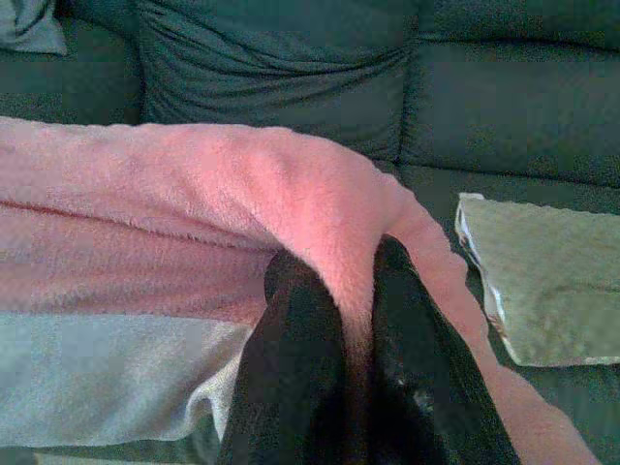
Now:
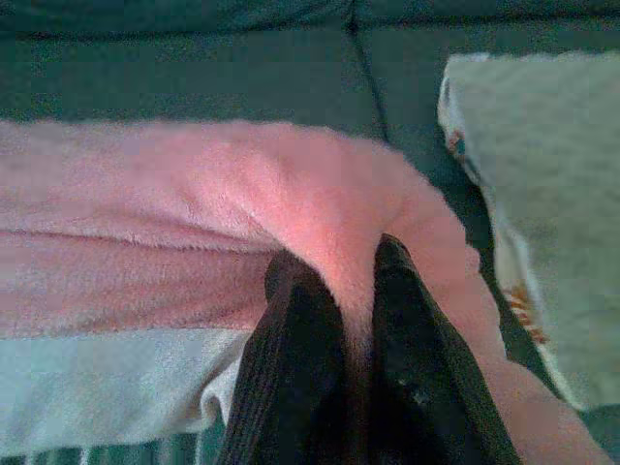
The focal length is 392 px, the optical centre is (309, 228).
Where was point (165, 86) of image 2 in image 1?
hidden
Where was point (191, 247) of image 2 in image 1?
moved
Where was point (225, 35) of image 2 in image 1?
hidden
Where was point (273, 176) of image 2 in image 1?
moved
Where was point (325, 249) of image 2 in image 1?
moved
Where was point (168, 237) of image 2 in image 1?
moved
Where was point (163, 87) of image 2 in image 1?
hidden
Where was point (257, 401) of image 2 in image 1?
on the gripper
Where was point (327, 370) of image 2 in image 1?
on the gripper
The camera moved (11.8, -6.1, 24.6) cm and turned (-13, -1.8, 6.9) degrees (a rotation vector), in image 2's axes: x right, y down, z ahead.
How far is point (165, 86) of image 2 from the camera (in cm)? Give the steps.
Same point in image 1: hidden, so can't triangulate
Estimated depth ≈ 40.6 cm
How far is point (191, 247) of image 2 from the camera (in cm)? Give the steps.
Same point in image 1: it moved, so can't triangulate
Estimated depth ≈ 9.3 cm
